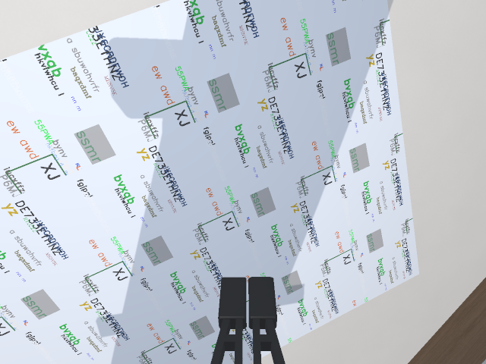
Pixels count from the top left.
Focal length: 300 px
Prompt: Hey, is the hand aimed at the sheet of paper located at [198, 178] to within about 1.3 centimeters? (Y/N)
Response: N

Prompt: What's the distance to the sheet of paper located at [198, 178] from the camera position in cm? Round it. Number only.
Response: 15

